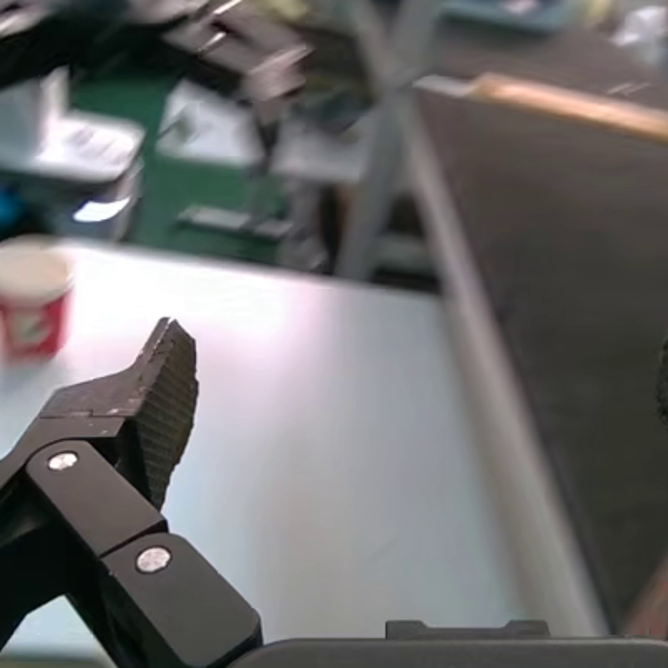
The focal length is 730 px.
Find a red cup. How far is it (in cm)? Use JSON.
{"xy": [25, 298], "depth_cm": 75.2}
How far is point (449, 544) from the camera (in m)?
0.723
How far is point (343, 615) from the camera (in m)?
0.632
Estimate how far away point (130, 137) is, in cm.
284.3
